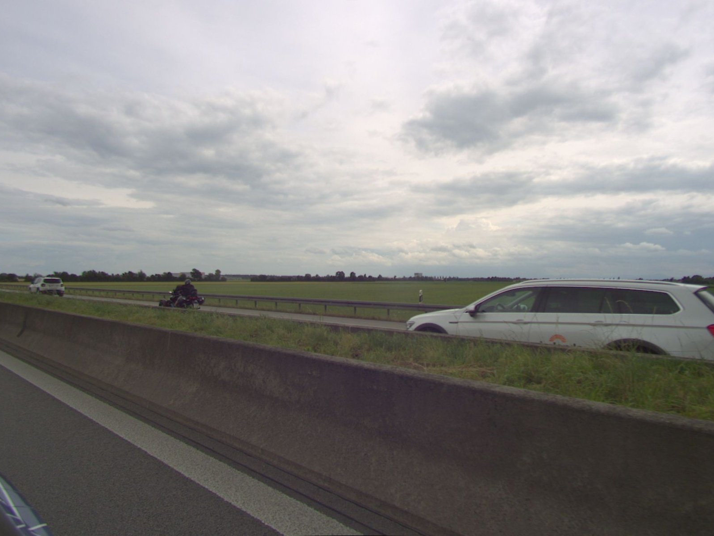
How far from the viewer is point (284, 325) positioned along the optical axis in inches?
642

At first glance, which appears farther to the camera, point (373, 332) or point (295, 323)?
point (295, 323)

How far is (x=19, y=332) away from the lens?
30.2ft

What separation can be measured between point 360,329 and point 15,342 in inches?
373

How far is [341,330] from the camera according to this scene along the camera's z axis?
14735 mm

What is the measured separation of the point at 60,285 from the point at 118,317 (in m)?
33.5

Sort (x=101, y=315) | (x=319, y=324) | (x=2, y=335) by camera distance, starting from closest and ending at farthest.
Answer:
(x=101, y=315)
(x=2, y=335)
(x=319, y=324)

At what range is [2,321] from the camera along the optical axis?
1047 cm

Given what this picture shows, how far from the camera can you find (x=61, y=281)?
35.2 m

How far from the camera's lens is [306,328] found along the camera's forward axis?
15035mm

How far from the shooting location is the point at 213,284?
19.8 metres

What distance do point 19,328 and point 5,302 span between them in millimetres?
4044

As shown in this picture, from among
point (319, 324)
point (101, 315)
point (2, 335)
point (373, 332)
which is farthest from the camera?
point (319, 324)

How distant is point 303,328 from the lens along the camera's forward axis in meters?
15.0

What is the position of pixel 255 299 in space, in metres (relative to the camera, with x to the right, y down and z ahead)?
(-5.92, 1.79, 26.00)

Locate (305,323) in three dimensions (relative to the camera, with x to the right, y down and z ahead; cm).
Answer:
(-205, 210, 1764)

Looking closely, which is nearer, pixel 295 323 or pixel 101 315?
pixel 101 315

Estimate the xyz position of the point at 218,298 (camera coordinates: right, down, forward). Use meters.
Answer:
(-6.11, 1.26, 19.60)

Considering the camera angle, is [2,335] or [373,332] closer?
[2,335]

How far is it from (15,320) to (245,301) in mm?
16759

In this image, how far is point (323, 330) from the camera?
14626 mm

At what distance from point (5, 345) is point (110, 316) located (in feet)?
10.7

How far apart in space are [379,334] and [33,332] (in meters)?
8.64
